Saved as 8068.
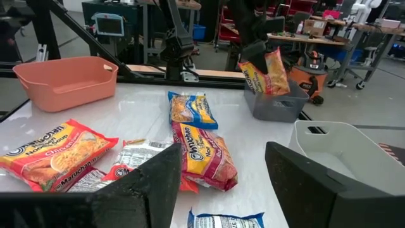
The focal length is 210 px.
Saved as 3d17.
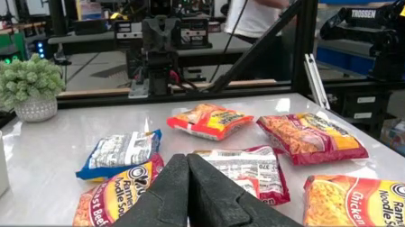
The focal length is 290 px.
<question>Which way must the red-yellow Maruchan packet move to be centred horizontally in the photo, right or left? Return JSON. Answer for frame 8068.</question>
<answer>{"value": "right"}</answer>
